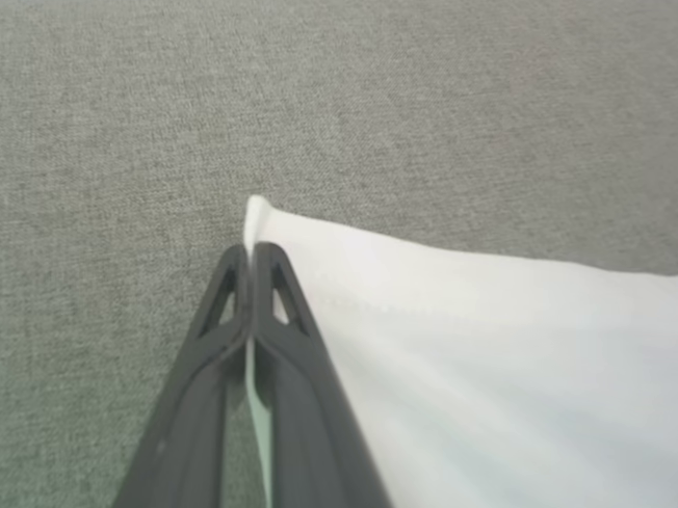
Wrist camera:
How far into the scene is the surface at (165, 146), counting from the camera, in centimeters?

13.7

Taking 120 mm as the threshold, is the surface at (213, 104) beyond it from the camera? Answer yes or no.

Yes

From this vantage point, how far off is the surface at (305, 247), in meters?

0.137

